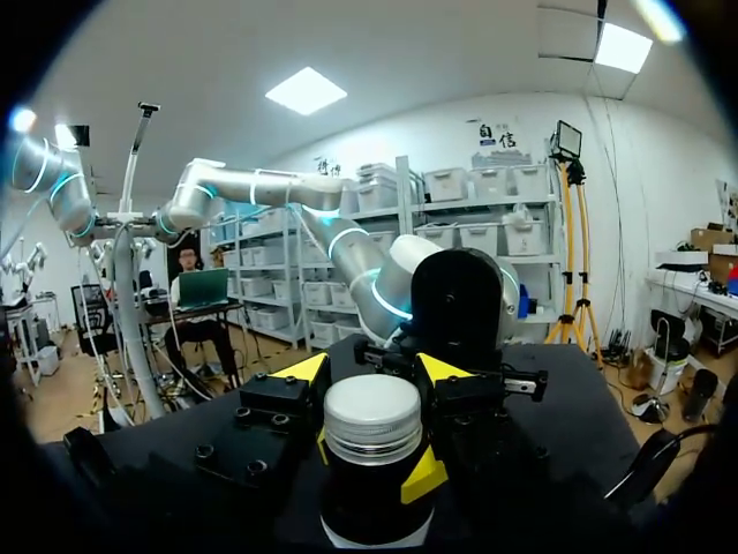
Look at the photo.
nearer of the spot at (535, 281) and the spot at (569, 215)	The spot at (569, 215)
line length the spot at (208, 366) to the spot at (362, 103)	303 cm
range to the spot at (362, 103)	213 cm
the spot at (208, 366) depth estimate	172 cm
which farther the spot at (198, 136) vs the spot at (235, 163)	The spot at (235, 163)
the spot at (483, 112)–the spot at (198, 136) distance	340 cm
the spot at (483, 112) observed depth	186 cm
